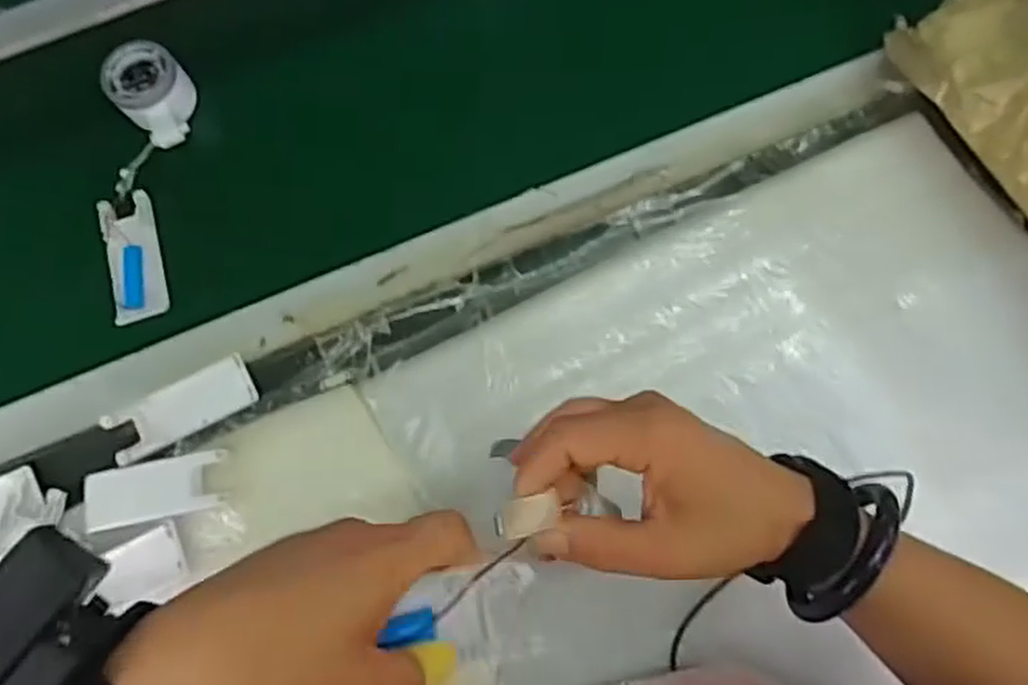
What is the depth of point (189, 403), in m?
0.557
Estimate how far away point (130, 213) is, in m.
0.575
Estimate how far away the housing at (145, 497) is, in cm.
53.3
